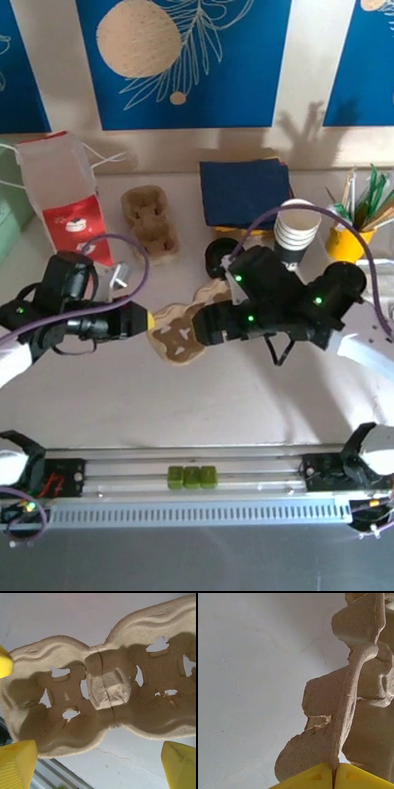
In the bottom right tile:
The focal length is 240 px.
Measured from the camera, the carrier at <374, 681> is 14.4 centimeters away.
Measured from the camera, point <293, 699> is 30.1 centimeters away.
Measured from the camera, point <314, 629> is 32.5 centimeters away.
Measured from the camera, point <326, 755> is 10.6 centimeters away.
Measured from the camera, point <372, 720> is 17.0 centimeters away.
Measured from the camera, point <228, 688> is 25.3 centimeters away.
